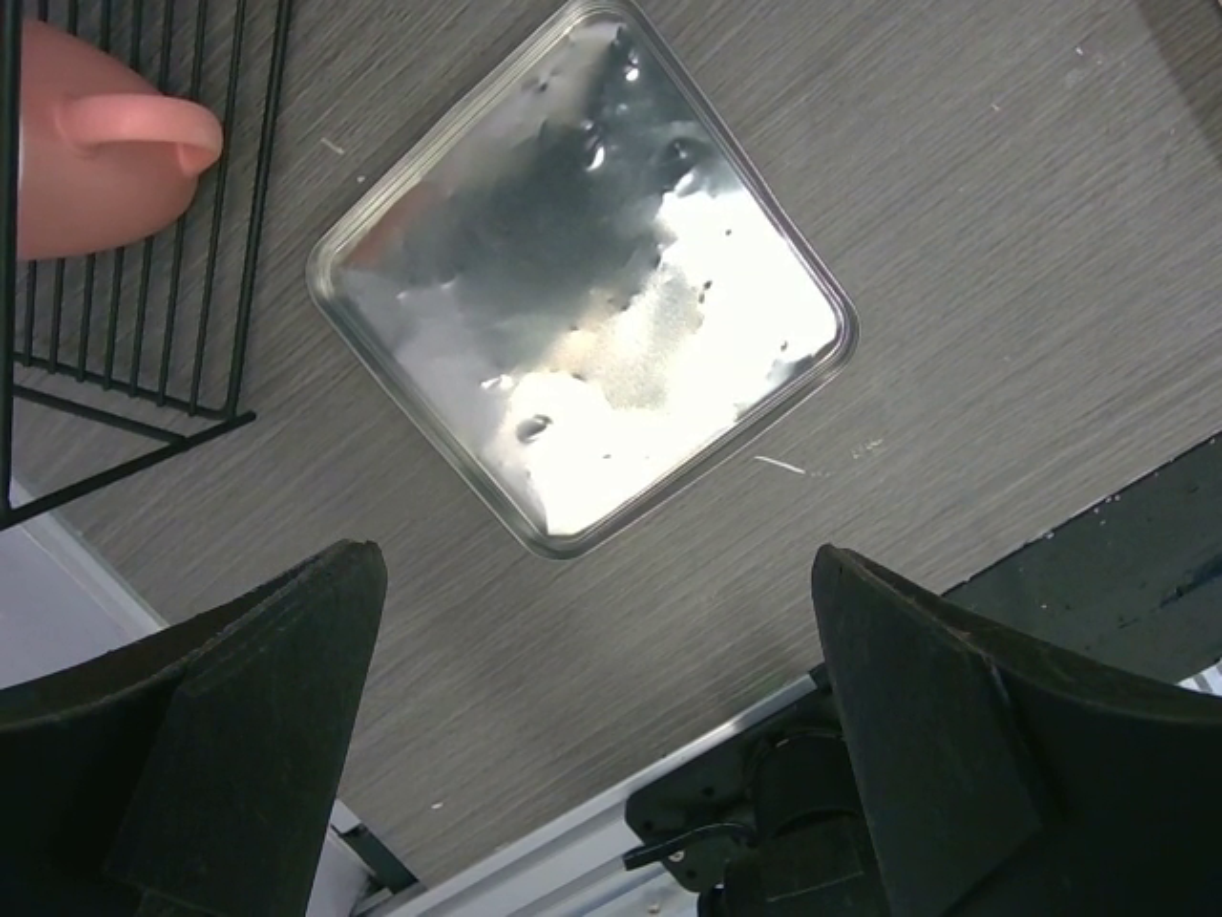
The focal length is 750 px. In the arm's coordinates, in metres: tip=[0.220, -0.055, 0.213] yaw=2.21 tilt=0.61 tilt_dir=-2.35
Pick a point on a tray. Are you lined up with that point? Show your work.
Tray: pixel (575, 281)
Going straight down, the gripper lands at: (646, 384)
Gap right in the image ≈ -0.032 m
Gap up in the image ≈ 0.046 m
Image right, in the arm's axes = (cos(yaw), sin(yaw)) = (cos(2.21), sin(2.21)) = (-0.597, 0.803)
Image up, in the arm's axes = (-sin(yaw), cos(yaw)) = (-0.803, -0.597)
Move = gap right · image right + gap up · image up = -0.032 · (-0.597, 0.803) + 0.046 · (-0.803, -0.597) = (-0.018, -0.053) m
New position = tip + move = (0.220, -0.055) + (-0.018, -0.053) = (0.202, -0.108) m
Distance to move = √((-0.018)² + (-0.053)²) = 0.056 m
Lined up (within 0.02 m)? 0.056 ≥ 0.02, so no
